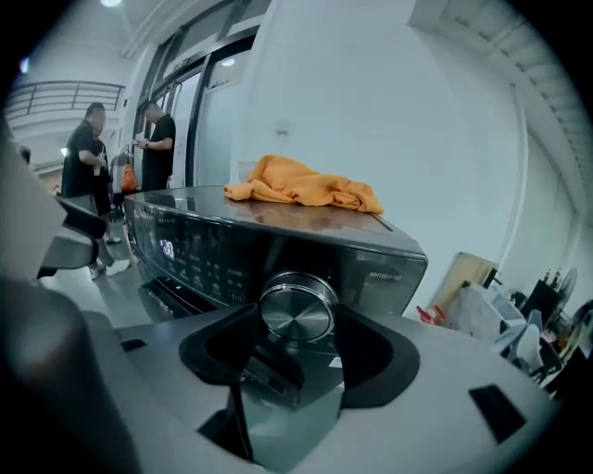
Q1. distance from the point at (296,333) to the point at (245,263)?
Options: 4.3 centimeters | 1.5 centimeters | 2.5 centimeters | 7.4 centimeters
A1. 7.4 centimeters

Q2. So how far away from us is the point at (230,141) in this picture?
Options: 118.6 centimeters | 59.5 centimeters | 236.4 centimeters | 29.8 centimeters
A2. 118.6 centimeters

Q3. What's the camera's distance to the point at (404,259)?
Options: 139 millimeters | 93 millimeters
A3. 93 millimeters

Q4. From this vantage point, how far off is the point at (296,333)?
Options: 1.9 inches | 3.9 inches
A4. 3.9 inches

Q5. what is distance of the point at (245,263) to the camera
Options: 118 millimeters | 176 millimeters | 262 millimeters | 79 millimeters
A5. 118 millimeters

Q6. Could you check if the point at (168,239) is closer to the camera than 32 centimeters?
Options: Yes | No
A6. Yes

